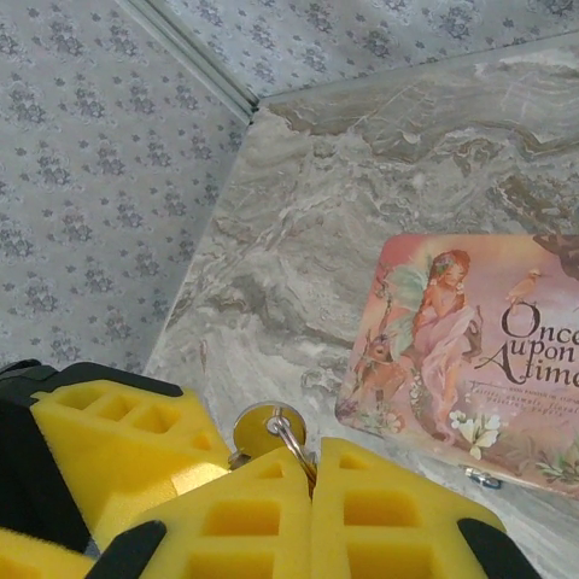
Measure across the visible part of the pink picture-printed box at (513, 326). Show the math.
Actual size ≈ 18.0 cm
Opposite edges: (513, 235), (513, 480)
Size in the image = 480 - 235 = 245 px
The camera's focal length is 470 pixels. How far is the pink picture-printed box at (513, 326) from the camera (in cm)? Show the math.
Distance = focal length · actual size / size in the image = 470 · 18.0 / 245 = 34.5 cm
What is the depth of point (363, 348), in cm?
40.9
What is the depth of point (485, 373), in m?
0.342
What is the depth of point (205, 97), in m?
0.842
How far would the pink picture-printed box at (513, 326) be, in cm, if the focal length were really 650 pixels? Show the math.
Distance = focal length · actual size / size in the image = 650 · 18.0 / 245 = 47.8 cm
